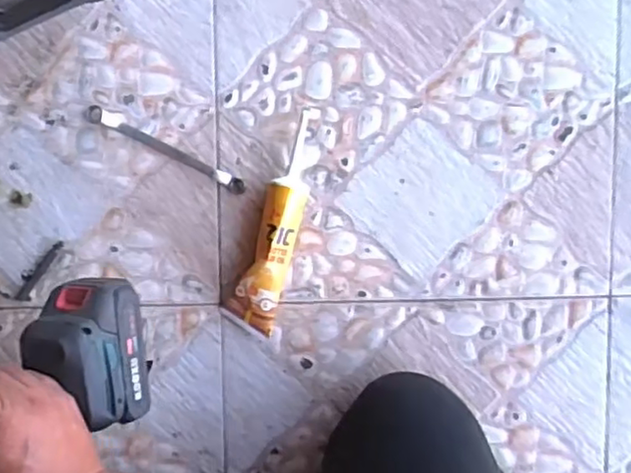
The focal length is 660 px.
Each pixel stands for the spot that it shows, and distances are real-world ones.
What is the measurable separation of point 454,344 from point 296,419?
18.2cm

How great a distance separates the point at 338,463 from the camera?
604 millimetres

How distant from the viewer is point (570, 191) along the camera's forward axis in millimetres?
683

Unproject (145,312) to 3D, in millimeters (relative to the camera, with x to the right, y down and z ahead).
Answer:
(-175, 78, 665)

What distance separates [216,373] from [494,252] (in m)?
0.311

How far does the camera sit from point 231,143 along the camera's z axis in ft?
2.143

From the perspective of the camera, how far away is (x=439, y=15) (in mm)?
653

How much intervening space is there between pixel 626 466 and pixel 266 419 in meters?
0.386

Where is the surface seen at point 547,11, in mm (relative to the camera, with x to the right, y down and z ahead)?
(227, -222, 656)

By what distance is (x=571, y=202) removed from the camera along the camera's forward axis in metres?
0.684

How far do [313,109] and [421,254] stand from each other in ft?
0.600

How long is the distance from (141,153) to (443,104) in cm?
30.6

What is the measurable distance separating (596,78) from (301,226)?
1.083ft

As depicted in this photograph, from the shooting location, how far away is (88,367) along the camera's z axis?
18.82 inches

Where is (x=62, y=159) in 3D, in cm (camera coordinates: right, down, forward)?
(-25.4, -7.8, 64.4)

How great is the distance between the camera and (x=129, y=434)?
0.679 meters

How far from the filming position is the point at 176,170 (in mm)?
648

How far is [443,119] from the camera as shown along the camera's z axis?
665 mm
